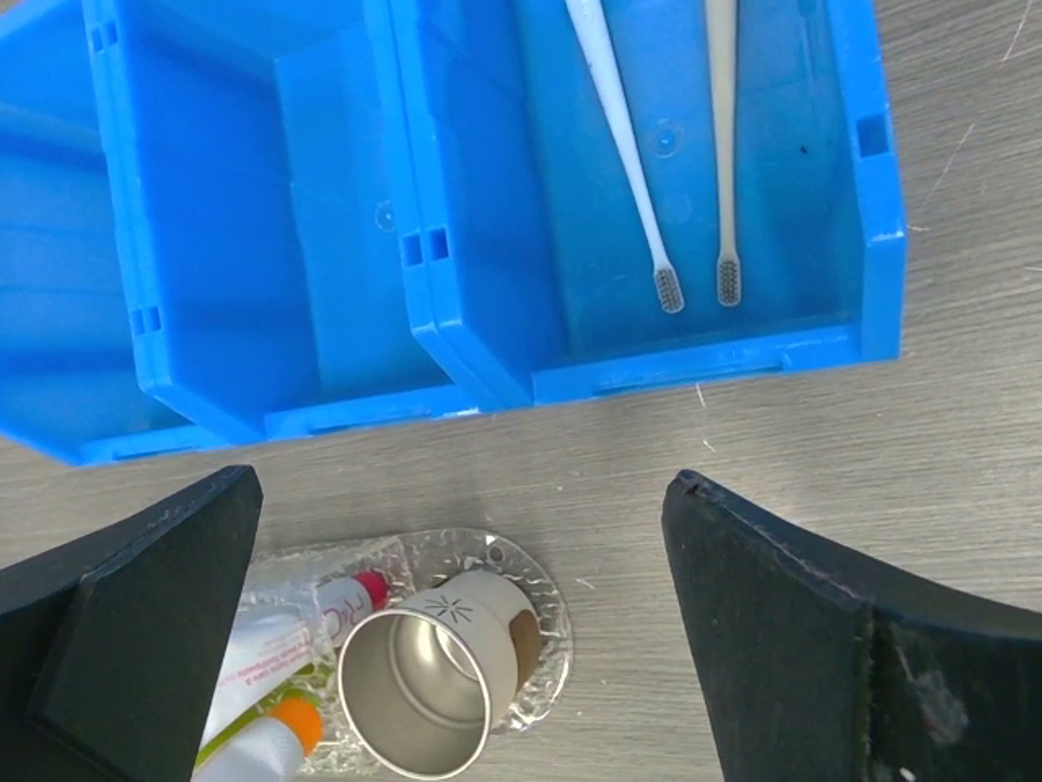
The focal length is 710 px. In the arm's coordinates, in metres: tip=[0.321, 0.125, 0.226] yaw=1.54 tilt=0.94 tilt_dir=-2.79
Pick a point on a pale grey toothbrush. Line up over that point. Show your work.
Pale grey toothbrush: pixel (671, 289)
Where the gripper would land: (656, 426)
Gap right in the image ≈ 0.009 m
Gap up in the image ≈ 0.064 m
Image right, in the arm's axes = (cos(yaw), sin(yaw)) = (cos(1.54), sin(1.54)) = (0.031, 1.000)
Image up, in the arm's axes = (-sin(yaw), cos(yaw)) = (-1.000, 0.031)
Move = gap right × image right + gap up × image up = 0.009 × (0.031, 1.000) + 0.064 × (-1.000, 0.031) = (-0.064, 0.011) m
New position = tip + move = (0.321, 0.125) + (-0.064, 0.011) = (0.257, 0.136) m
Length of the move = √((-0.064)² + 0.011²) = 0.065 m
Already lined up (within 0.02 m)? 0.065 ≥ 0.02, so no
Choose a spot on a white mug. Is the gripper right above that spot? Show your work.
White mug: pixel (432, 716)
Where the gripper would land: (656, 426)
Gap right in the image ≈ -0.101 m
Gap up in the image ≈ -0.146 m
Image right, in the arm's axes = (cos(yaw), sin(yaw)) = (cos(1.54), sin(1.54)) = (0.031, 1.000)
Image up, in the arm's axes = (-sin(yaw), cos(yaw)) = (-1.000, 0.031)
Move = gap right × image right + gap up × image up = -0.101 × (0.031, 1.000) + (-0.146) × (-1.000, 0.031) = (0.143, -0.106) m
New position = tip + move = (0.321, 0.125) + (0.143, -0.106) = (0.464, 0.019) m
Length of the move = √(0.143² + (-0.106)²) = 0.178 m
Lined up (within 0.02 m)? 0.178 ≥ 0.02, so no
